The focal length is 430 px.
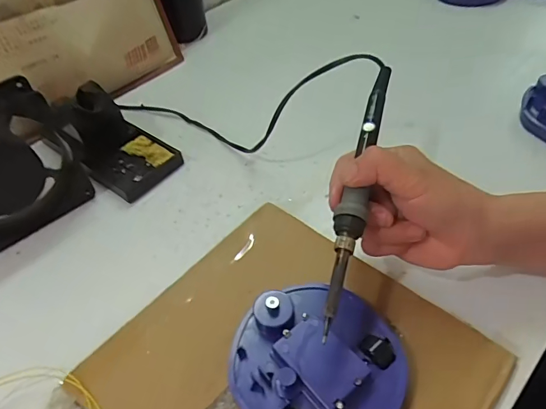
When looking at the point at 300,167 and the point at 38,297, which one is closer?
the point at 38,297

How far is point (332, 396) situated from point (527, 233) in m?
0.167

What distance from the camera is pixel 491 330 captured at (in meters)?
0.305

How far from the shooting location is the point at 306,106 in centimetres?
38.1

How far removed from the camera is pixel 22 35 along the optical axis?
432 mm

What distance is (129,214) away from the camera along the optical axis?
1.299ft

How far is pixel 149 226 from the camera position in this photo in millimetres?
389

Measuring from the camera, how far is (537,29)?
22.13 inches

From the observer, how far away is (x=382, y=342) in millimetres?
280

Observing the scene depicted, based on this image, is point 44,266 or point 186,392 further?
point 44,266

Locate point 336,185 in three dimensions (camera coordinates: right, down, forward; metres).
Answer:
(0.043, -0.013, 0.287)

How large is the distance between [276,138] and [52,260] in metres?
0.234

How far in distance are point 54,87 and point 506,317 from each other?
1.597ft

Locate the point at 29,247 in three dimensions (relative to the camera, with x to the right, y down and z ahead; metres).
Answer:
(-0.216, 0.039, 0.379)

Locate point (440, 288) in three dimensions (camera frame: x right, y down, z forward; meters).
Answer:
(0.130, 0.065, 0.331)

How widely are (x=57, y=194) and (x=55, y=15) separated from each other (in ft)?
0.643

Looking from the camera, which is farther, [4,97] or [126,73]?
[126,73]

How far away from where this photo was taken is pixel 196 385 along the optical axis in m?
0.291

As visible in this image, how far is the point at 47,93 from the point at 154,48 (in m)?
0.148

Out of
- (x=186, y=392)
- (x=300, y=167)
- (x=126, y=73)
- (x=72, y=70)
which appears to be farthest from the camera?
(x=126, y=73)

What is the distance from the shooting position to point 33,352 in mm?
328

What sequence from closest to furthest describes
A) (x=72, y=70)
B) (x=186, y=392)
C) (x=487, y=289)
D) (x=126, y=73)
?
(x=186, y=392)
(x=487, y=289)
(x=72, y=70)
(x=126, y=73)

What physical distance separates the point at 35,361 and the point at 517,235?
35.7 centimetres
